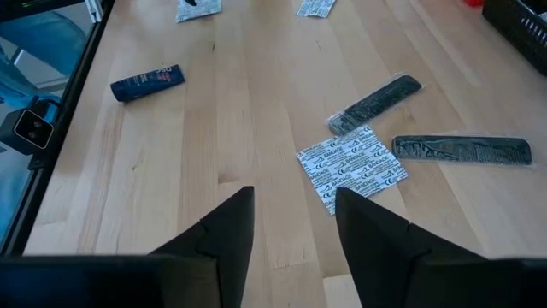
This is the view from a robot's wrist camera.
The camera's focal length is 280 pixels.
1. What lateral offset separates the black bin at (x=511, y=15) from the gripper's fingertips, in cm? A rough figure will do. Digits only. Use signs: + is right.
+28
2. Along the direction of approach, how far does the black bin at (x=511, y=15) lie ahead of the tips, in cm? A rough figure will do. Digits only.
27
